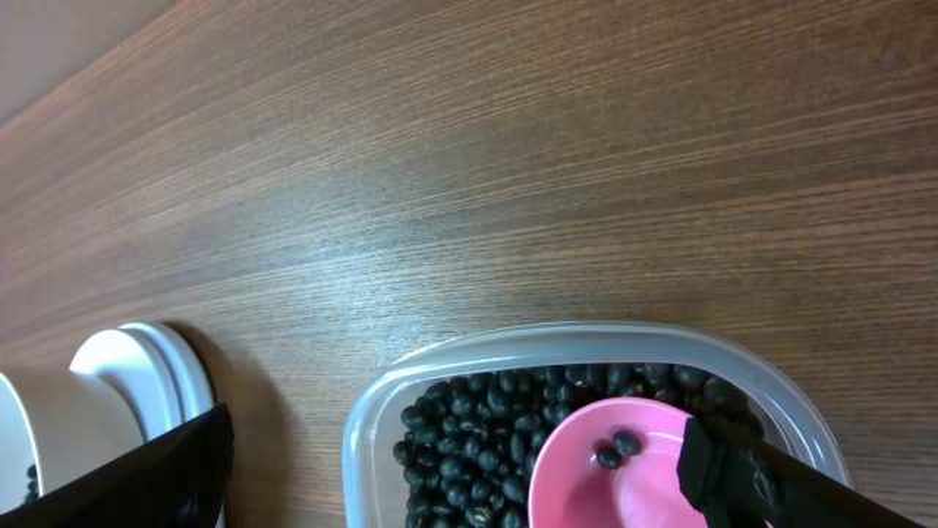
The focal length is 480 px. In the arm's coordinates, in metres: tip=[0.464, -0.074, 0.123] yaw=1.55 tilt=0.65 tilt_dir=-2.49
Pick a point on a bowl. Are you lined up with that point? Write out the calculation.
Bowl: pixel (559, 343)
Where the gripper would land, going straight down: (578, 366)
Error right in the image ≈ 0.004 m
Error up in the image ≈ 0.013 m
Image right, in the arm's axes = (cos(yaw), sin(yaw)) = (cos(1.55), sin(1.55)) = (0.021, 1.000)
Image up, in the arm's axes = (-sin(yaw), cos(yaw)) = (-1.000, 0.021)
Move = error right × image right + error up × image up = 0.004 × (0.021, 1.000) + 0.013 × (-1.000, 0.021) = (-0.013, 0.004) m
Target = tip + move = (0.464, -0.074) + (-0.013, 0.004) = (0.451, -0.070) m
Distance to move = √((-0.013)² + 0.004²) = 0.014 m
Lined up (within 0.02 m)? 0.014 < 0.02, so yes
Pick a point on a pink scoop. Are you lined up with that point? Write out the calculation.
Pink scoop: pixel (584, 496)
Where the gripper would land, going straight down: (578, 366)
Error right in the image ≈ 0.004 m
Error up in the image ≈ -0.047 m
Image right, in the arm's axes = (cos(yaw), sin(yaw)) = (cos(1.55), sin(1.55)) = (0.021, 1.000)
Image up, in the arm's axes = (-sin(yaw), cos(yaw)) = (-1.000, 0.021)
Move = error right × image right + error up × image up = 0.004 × (0.021, 1.000) + (-0.047) × (-1.000, 0.021) = (0.047, 0.003) m
Target = tip + move = (0.464, -0.074) + (0.047, 0.003) = (0.511, -0.071) m
Distance to move = √(0.047² + 0.003²) = 0.047 m
Lined up (within 0.02 m)? 0.047 ≥ 0.02, so no
